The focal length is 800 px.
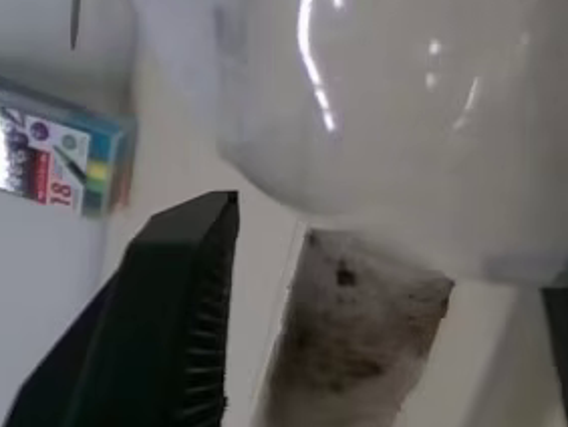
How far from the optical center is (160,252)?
8.0 centimetres

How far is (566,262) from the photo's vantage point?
0.250 ft

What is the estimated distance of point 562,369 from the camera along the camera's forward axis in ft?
0.289

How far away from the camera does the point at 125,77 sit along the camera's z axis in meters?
0.594

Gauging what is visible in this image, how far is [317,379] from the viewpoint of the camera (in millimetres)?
102

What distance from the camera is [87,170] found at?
0.527 m

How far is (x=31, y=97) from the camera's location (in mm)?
528

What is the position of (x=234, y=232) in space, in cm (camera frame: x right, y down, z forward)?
(-0.6, 0.2, 9.6)

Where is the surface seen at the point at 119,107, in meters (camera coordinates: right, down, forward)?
(-0.124, -0.081, 0.601)

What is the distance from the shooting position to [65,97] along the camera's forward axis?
594 mm

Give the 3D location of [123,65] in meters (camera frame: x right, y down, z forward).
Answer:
(-0.119, -0.111, 0.589)

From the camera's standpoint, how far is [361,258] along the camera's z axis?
0.089 meters
